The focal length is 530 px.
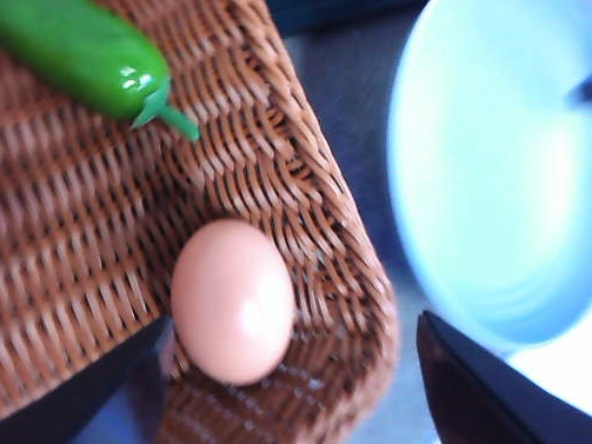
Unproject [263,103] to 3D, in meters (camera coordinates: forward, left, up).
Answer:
(0.198, 0.012, 0.044)

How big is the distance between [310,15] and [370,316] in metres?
0.164

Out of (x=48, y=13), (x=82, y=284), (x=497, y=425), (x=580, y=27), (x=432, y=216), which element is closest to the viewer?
(x=497, y=425)

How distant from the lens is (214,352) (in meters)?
0.187

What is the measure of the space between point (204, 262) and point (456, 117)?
20.2cm

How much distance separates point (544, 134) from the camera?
1.185 ft

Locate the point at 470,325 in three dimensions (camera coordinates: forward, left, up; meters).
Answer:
(0.307, -0.099, -0.059)

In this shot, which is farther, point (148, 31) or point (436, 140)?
point (436, 140)

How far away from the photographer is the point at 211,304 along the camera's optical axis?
184 mm

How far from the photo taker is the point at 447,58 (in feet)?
1.064

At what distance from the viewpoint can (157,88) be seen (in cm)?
18.4

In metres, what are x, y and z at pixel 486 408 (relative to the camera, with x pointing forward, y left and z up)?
(0.091, -0.032, -0.031)

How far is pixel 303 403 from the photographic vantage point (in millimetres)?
193

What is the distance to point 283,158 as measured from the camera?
200 millimetres

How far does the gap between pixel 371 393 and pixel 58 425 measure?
133 mm

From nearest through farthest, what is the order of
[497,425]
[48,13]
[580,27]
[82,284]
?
[497,425]
[48,13]
[82,284]
[580,27]

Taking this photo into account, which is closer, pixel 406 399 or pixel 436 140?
pixel 406 399

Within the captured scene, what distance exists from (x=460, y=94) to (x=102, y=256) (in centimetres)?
23.1

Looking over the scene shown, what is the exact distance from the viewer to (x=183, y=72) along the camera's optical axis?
0.205 m

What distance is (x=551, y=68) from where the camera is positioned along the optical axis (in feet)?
1.190

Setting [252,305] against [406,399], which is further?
[406,399]

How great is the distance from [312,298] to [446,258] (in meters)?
0.127

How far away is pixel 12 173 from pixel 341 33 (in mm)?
187
